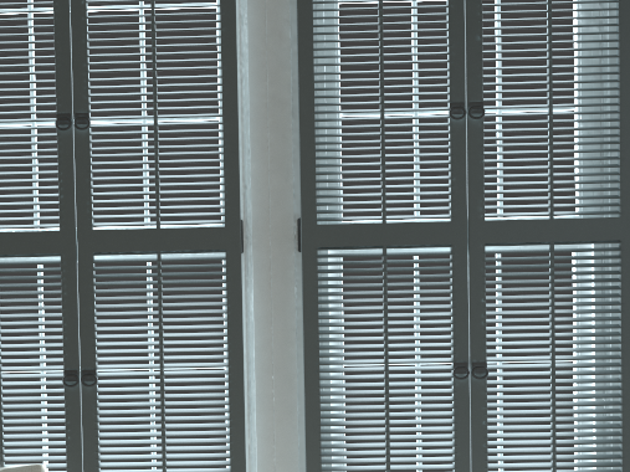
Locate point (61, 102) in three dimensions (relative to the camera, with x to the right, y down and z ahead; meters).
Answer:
(-0.66, -0.35, 2.85)

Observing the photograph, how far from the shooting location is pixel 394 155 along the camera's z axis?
9.55 ft

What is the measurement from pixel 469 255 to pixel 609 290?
37cm

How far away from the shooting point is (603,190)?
2942mm

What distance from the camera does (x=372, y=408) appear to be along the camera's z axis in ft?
9.50

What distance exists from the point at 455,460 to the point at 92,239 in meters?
1.11

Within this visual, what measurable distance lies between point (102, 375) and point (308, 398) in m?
0.54

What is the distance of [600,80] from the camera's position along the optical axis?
2.96 m

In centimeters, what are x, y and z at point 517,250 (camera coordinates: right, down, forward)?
(52, 4, 294)

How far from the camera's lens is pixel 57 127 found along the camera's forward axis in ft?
9.31

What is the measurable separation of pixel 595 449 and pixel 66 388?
1.39m

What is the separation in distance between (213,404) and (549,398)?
876 mm

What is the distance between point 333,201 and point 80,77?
2.43 ft

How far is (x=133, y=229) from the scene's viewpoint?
2.86 meters

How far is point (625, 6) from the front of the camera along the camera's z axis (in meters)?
2.96

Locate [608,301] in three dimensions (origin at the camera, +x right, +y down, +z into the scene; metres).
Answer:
(0.77, 0.18, 3.01)

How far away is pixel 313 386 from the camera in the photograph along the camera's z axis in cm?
288

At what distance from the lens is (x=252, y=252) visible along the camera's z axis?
2936 mm
